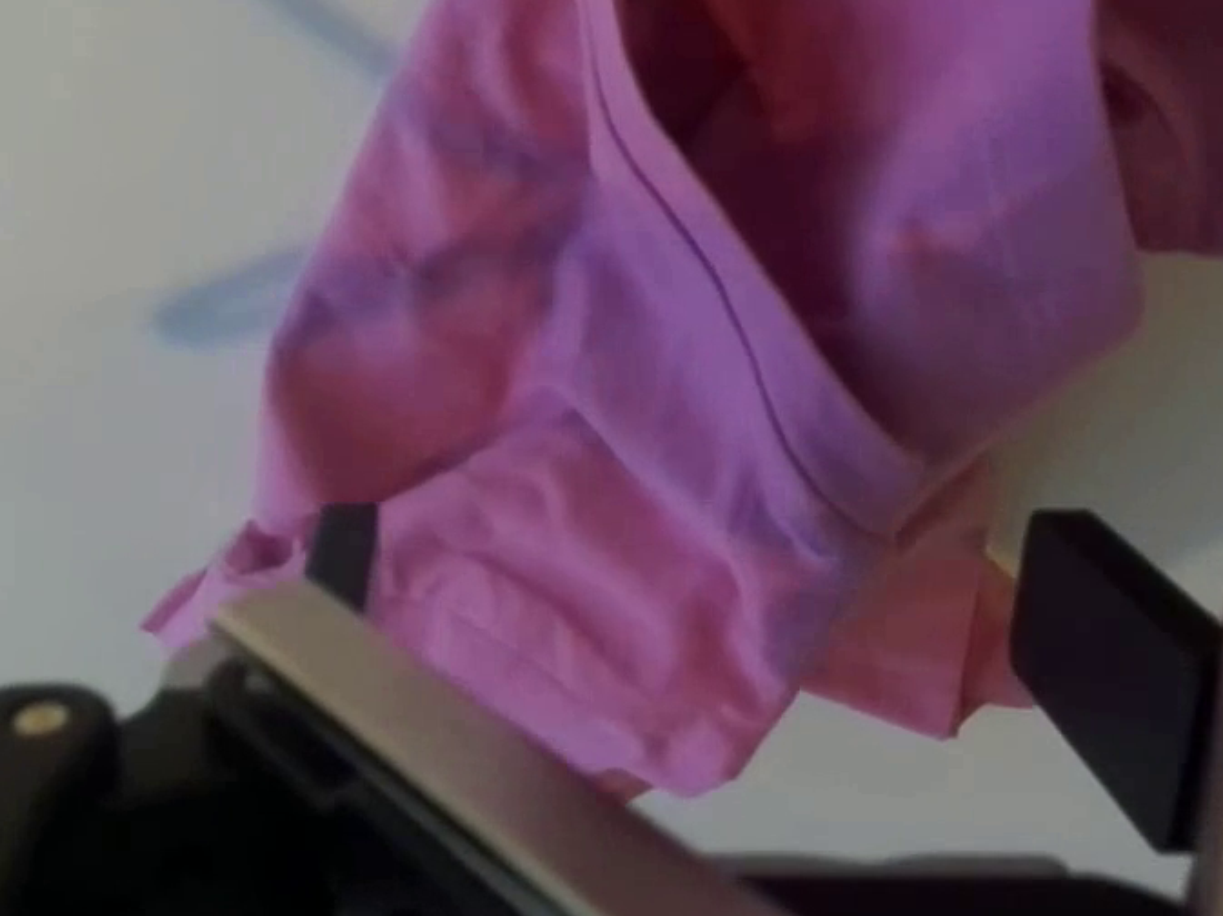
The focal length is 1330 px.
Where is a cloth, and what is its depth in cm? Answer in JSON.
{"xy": [526, 318], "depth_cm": 25.0}
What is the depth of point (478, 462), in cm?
26.2
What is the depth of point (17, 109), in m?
0.25
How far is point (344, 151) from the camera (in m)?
0.26
